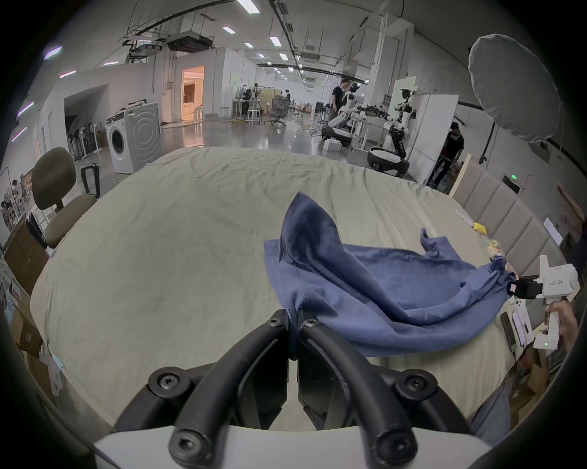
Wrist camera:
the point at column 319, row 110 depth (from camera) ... 203.4 inches
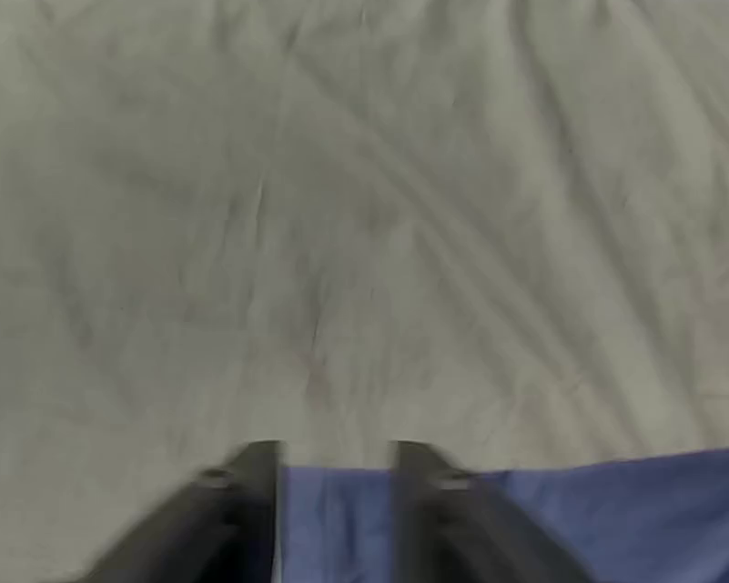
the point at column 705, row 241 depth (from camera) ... 11.2 inches
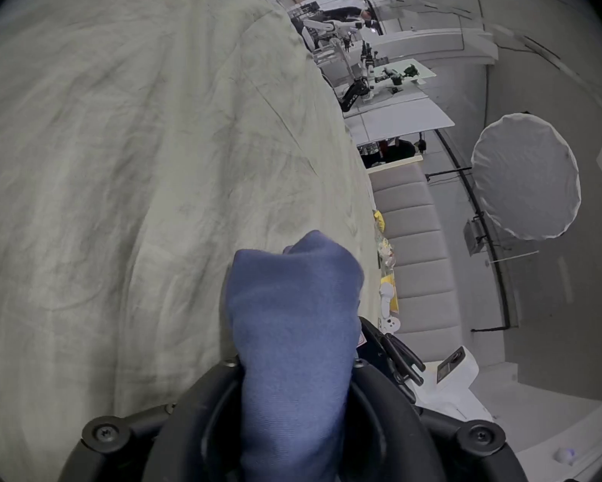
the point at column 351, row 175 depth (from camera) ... 23.9 inches
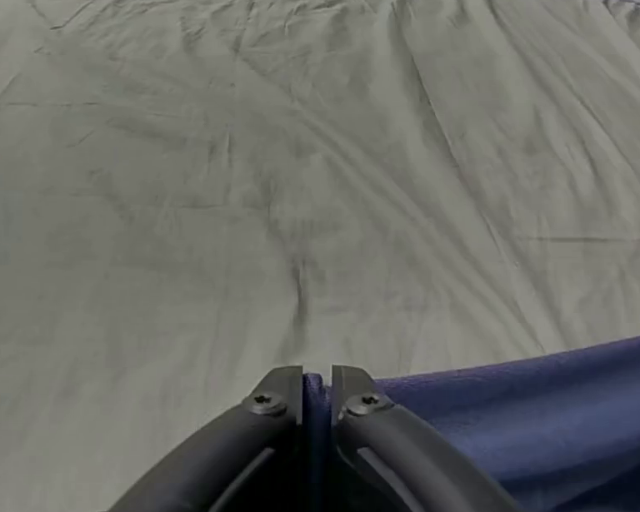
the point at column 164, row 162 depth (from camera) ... 14.7 inches
